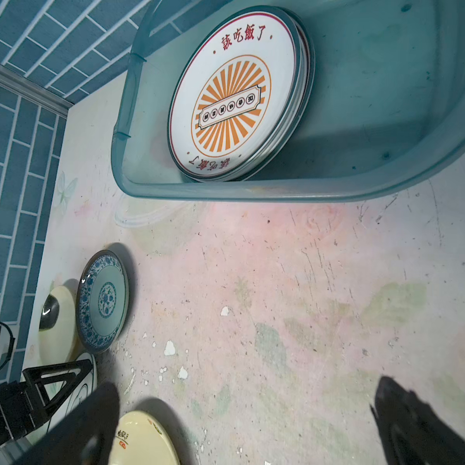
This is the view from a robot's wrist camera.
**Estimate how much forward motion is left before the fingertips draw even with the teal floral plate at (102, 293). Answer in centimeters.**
28.9 centimeters

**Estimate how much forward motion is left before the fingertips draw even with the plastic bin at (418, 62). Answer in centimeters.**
20.3 centimeters

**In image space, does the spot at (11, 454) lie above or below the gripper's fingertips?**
below

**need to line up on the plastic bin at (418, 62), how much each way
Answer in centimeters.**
right: 15.1 centimeters, then up: 11.5 centimeters

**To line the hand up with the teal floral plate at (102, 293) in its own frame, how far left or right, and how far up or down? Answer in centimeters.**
left: 22.9 centimeters, then down: 18.0 centimeters

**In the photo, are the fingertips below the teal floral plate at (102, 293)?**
yes

